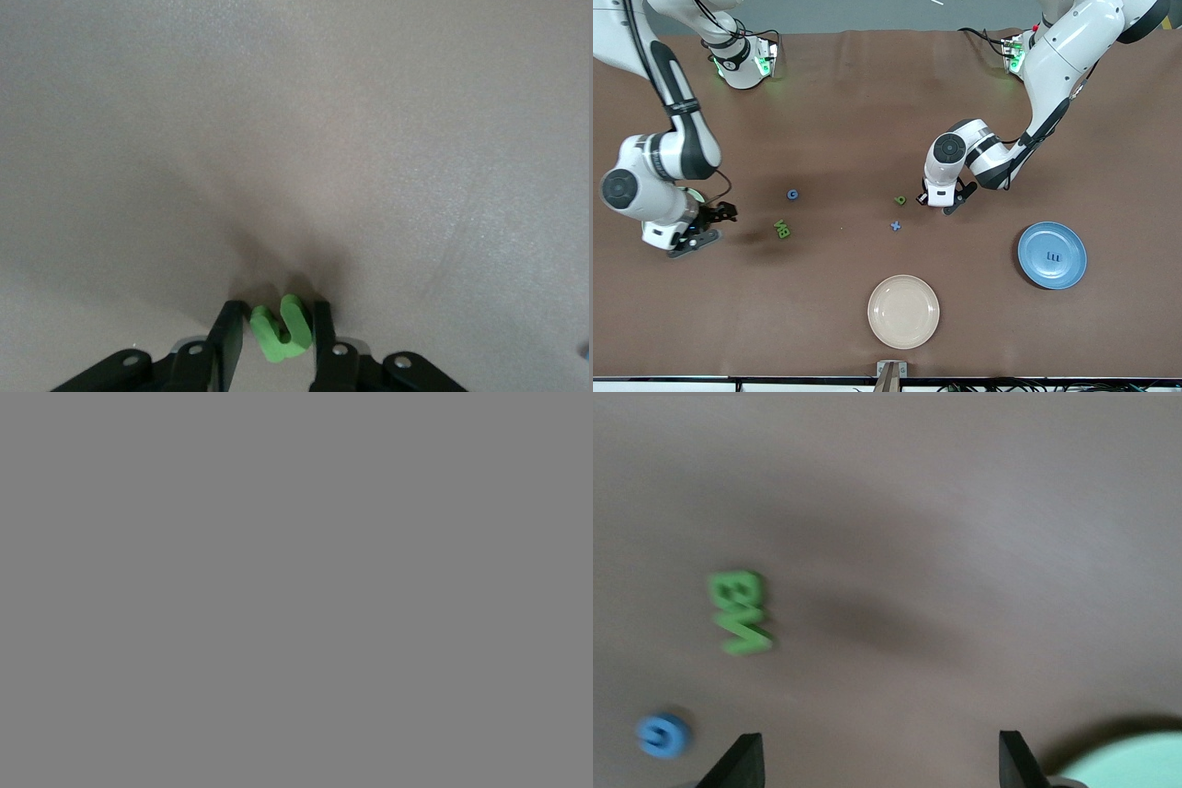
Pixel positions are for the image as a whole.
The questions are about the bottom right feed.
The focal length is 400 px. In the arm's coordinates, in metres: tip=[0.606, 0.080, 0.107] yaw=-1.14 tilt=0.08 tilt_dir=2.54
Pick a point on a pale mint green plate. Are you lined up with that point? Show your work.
Pale mint green plate: pixel (1164, 772)
Going straight down, the gripper lands at: (901, 655)
Error right in the picture ≈ 0.180 m
Error up in the picture ≈ -0.083 m
Picture right, in the arm's axes = (cos(yaw), sin(yaw)) = (cos(-1.14), sin(-1.14)) = (0.418, -0.909)
Picture up, in the arm's axes = (-sin(yaw), cos(yaw)) = (0.909, 0.418)
Move = error right × picture right + error up × picture up = 0.180 × (0.418, -0.909) + (-0.083) × (0.909, 0.418) = (0.000, -0.198) m
Goal = tip + move = (0.606, 0.080) + (0.000, -0.198) = (0.606, -0.118) m
Distance to move = √(0.000² + (-0.198)²) = 0.198 m
Lined up (within 0.02 m)? 0.198 ≥ 0.02, so no
